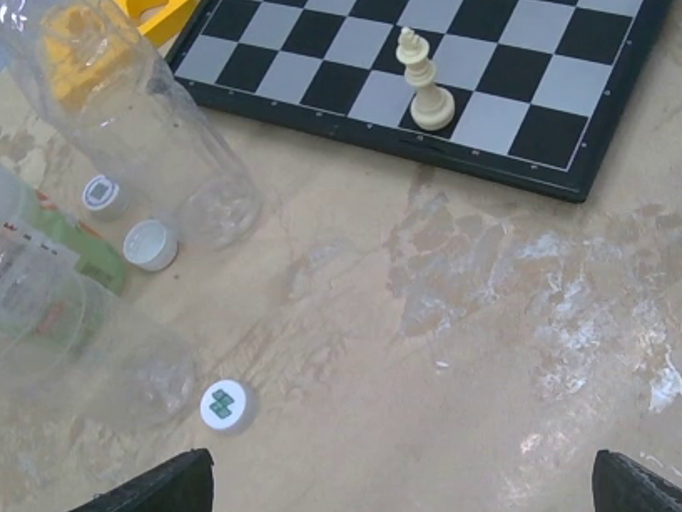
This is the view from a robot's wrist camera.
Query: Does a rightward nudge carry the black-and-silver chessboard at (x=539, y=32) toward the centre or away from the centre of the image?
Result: Away from the centre
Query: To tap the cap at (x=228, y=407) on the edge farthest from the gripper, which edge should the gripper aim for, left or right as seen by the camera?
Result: Left
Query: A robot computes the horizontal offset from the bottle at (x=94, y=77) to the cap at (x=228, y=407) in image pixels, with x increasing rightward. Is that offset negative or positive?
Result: Positive
